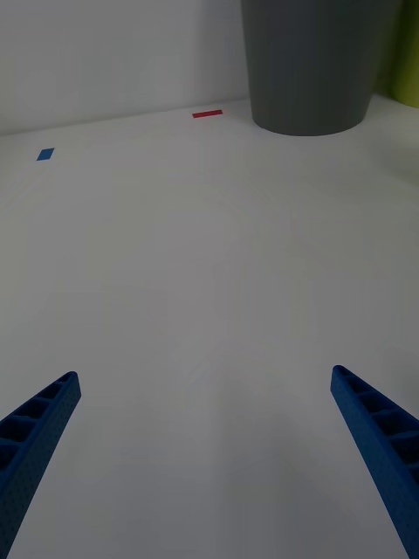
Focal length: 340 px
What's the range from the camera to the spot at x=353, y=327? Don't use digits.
Two hundred twenty-six millimetres.
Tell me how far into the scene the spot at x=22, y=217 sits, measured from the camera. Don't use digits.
Three hundred seventy-two millimetres.
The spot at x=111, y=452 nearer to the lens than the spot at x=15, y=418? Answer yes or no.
No.
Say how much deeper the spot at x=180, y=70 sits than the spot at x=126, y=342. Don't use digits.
Two hundred eighty millimetres.
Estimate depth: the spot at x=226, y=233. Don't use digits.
Three hundred fourteen millimetres.
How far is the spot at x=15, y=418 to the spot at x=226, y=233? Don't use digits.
Two hundred thirty-three millimetres.
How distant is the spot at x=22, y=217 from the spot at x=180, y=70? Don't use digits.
Three hundred thirty-two millimetres.
